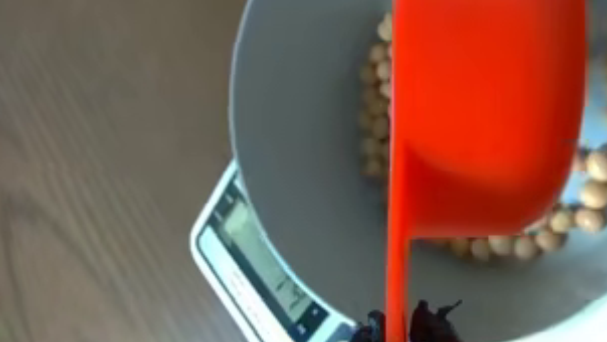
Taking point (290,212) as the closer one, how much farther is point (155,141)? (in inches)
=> 5.8 inches.
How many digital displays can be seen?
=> Just one.
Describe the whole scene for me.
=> A bright red-orange scoop is held over a grey bowl that has small, round, tan beans in it. The bowl sits on a white digital scale with a display and buttons. Part of a brown wood-grain surface is visible on the left.
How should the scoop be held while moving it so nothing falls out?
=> Grip it firmly by its handle and keep it level, moving it slowly.
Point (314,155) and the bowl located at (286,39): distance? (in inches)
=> 1.3 inches.
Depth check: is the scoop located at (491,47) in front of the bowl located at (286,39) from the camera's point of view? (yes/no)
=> Yes.
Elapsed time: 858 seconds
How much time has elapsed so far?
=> 858 seconds have elapsed.
